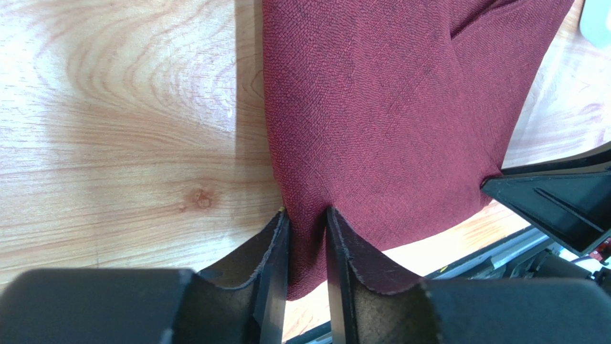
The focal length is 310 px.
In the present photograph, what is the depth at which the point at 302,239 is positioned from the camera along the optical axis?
0.150m

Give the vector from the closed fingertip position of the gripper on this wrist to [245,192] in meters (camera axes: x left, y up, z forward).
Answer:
(0.030, 0.011, -0.004)

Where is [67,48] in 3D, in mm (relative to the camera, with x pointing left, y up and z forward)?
(73, 38, 92)

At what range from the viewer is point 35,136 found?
0.095 metres

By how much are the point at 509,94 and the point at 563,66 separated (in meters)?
0.113

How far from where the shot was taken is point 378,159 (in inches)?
7.19

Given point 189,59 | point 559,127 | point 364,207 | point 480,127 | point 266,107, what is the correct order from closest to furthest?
point 189,59
point 266,107
point 364,207
point 480,127
point 559,127

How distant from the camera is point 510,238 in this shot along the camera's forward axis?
1.309ft

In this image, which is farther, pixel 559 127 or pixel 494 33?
pixel 559 127

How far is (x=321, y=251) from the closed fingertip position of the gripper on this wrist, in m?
0.024

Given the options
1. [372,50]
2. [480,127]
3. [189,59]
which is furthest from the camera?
[480,127]

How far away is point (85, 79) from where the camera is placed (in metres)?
0.097

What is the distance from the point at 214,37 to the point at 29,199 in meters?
0.082

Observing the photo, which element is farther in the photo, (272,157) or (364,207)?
(364,207)

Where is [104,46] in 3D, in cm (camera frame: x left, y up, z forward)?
(6.5, 4.1, 9.7)

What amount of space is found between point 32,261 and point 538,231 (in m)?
0.571

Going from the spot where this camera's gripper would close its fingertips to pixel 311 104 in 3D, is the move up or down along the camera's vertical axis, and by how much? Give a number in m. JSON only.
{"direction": "up", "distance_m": 0.050}

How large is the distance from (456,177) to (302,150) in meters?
0.153

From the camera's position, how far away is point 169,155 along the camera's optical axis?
0.120 m

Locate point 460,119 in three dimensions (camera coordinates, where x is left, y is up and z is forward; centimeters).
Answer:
(-10.5, 3.9, 21.4)

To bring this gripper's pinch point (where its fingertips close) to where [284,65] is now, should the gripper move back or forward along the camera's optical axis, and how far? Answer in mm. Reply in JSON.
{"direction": "back", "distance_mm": 22}

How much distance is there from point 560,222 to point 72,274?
300 millimetres

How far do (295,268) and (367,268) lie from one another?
0.076 metres

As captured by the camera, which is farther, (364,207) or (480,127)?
(480,127)

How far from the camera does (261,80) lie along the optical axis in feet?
0.424

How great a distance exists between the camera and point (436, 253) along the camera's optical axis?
0.288 metres

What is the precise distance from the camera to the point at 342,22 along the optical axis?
136mm
